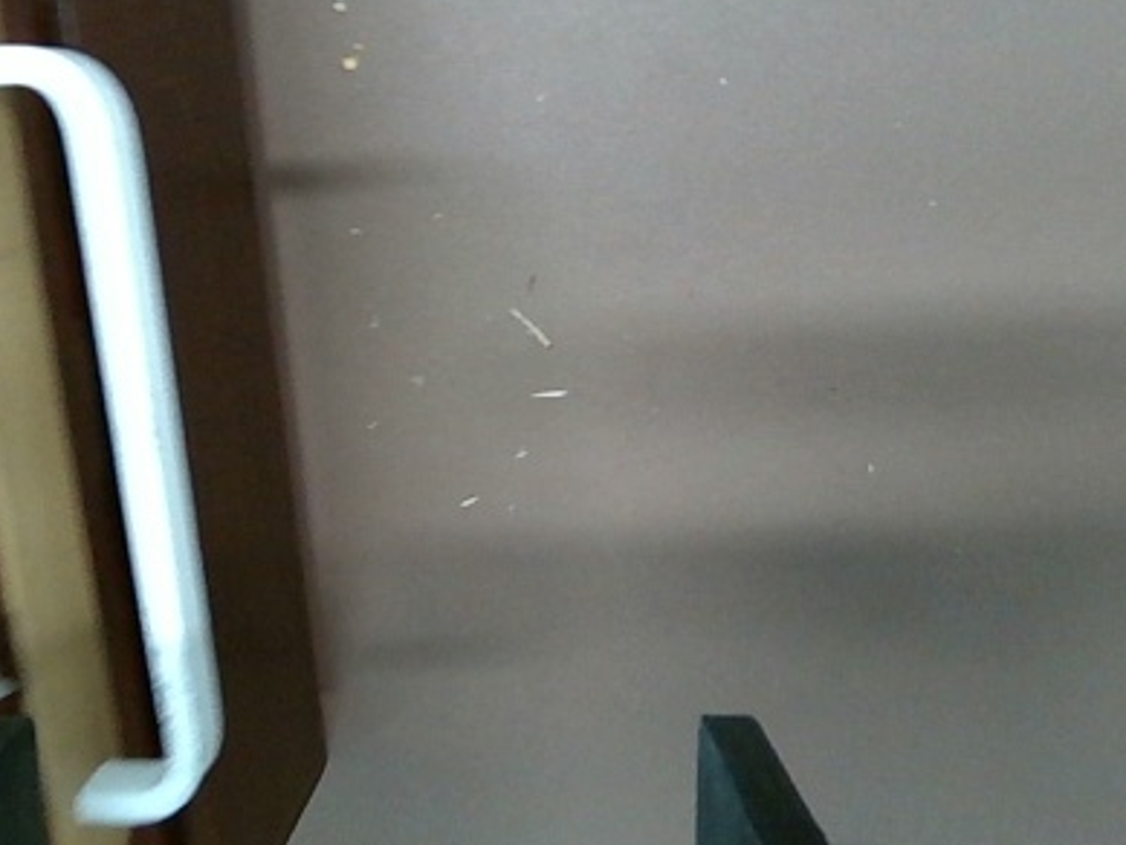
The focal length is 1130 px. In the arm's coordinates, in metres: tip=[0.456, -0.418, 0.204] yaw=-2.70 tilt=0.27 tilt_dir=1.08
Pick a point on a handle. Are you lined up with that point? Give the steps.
Handle: pixel (125, 397)
Going straight down, the gripper lands at: (545, 354)
Error right in the picture: about -0.061 m
Error up in the picture: about 0.034 m (measured parallel to the ground, though from here the point appears below the landing spot)
Picture right, in the arm's axes = (cos(yaw), sin(yaw)) = (cos(-2.70), sin(-2.70)) = (-0.904, -0.427)
Picture up, in the arm's axes = (-sin(yaw), cos(yaw)) = (0.427, -0.904)
Move = error right * picture right + error up * picture up = -0.061 * (-0.904, -0.427) + 0.034 * (0.427, -0.904) = (0.070, -0.005) m
New position = tip + move = (0.456, -0.418) + (0.070, -0.005) = (0.526, -0.423) m
Distance to move = sqrt(0.070^2 + (-0.005)^2) = 0.070 m
Lined up (within 0.02 m)? 0.070 >= 0.02, so no
